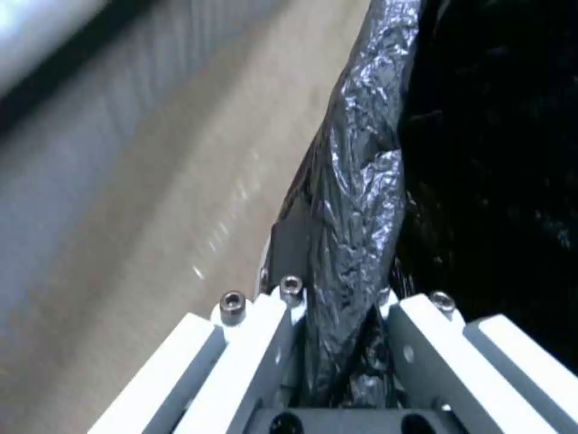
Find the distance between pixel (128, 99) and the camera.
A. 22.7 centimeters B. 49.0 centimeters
B
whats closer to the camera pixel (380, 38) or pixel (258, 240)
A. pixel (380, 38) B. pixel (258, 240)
A
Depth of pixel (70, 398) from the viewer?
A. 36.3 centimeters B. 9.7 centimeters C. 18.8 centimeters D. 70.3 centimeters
A
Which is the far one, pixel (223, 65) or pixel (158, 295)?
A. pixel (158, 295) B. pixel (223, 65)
B
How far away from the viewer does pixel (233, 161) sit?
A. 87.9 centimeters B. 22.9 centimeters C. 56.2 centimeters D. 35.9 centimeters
C
